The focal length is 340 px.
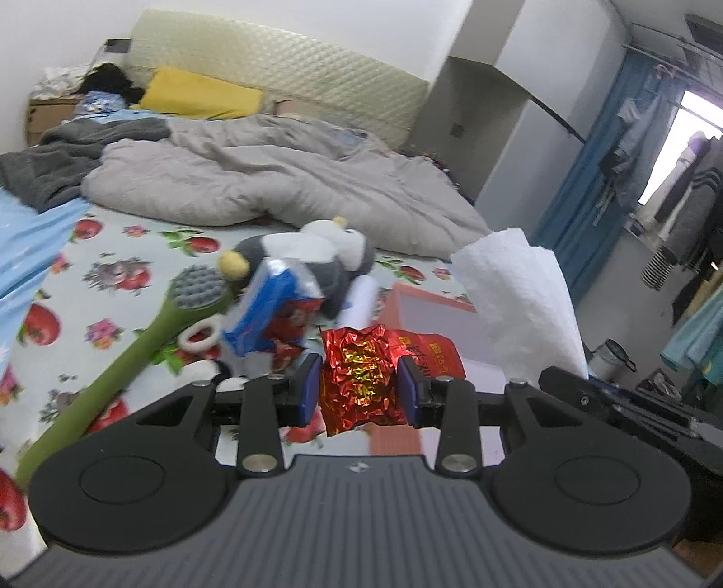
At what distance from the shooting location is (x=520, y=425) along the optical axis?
0.072m

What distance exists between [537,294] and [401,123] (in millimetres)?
2071

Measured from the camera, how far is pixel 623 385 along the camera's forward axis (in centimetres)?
173.8

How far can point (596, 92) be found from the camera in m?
1.655

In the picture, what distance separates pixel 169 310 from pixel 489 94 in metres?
2.302

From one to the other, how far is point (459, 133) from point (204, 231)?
2074 millimetres

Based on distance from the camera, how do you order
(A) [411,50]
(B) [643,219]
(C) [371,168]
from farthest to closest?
(A) [411,50], (B) [643,219], (C) [371,168]

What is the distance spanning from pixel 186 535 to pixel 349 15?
86.49 inches

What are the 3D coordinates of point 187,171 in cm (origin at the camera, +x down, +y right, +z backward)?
(-27.4, -41.7, -71.1)

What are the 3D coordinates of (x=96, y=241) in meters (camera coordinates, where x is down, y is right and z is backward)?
(-0.081, -0.488, -0.482)

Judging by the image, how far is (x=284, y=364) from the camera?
43.1cm

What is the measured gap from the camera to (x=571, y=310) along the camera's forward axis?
0.191m

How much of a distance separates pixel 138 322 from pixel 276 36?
5.787 feet

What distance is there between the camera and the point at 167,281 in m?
0.504

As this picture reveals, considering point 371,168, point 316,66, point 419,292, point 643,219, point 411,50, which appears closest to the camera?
point 419,292

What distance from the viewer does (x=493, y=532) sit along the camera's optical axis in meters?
0.039

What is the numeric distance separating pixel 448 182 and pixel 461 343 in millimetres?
995

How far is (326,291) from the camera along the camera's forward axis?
540 millimetres

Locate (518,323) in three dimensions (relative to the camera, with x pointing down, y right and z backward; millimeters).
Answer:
(26, 104, -206)

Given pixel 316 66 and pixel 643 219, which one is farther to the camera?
pixel 316 66

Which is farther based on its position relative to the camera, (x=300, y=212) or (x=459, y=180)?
(x=459, y=180)

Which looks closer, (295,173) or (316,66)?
(295,173)

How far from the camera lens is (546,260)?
0.681 feet
